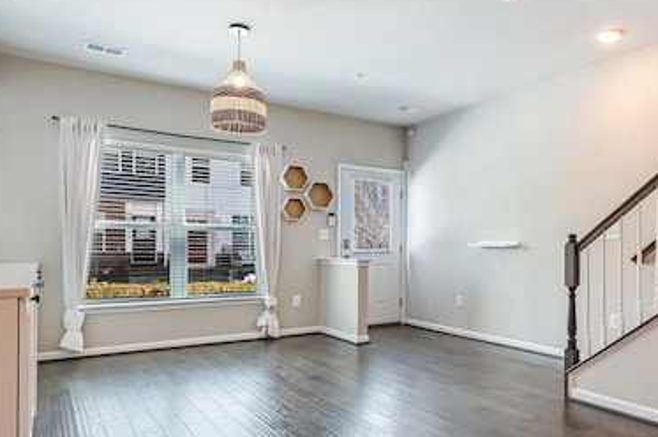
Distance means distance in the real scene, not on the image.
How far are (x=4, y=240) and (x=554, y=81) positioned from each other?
5.32 meters

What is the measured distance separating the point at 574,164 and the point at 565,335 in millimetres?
1669

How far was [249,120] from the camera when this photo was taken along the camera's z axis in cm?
387

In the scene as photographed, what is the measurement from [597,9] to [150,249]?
4.72m

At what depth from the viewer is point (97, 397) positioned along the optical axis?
3.84m

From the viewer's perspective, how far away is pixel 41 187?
16.7ft

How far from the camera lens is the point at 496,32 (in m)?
3.83

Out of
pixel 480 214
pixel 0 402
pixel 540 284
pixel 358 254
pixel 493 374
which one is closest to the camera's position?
pixel 0 402

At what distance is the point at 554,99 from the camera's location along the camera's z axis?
4.76m

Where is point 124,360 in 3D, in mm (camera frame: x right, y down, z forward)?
(-1879, 1363, 5012)

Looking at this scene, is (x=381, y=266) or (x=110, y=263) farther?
(x=381, y=266)

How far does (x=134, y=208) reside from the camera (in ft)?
18.1

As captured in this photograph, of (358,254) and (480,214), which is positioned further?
(358,254)

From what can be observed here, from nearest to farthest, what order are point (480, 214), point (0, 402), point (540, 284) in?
point (0, 402) → point (540, 284) → point (480, 214)

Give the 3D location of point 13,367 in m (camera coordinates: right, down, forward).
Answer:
(-1.04, 0.51, 1.85)

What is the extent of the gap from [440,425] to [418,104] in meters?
4.05

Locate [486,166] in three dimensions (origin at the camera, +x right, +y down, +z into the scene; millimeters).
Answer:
(1858, -604, 5610)

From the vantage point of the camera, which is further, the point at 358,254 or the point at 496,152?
the point at 358,254

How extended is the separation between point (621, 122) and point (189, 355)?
4.66 metres

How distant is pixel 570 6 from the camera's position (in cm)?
335

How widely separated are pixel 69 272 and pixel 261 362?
6.41ft

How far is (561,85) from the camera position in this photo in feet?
15.4

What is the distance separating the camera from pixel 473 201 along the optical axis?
5.76 meters
